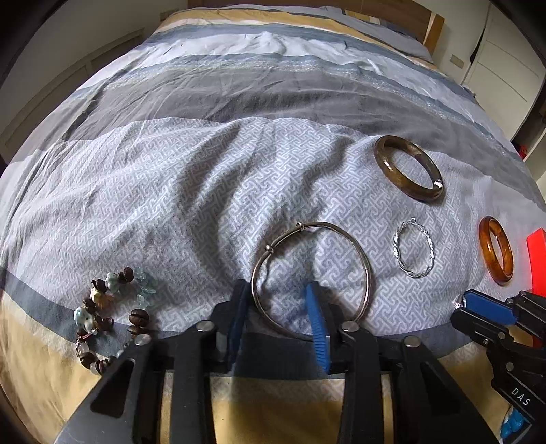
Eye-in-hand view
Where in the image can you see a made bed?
<238, 164>

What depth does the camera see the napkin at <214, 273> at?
Not in the image

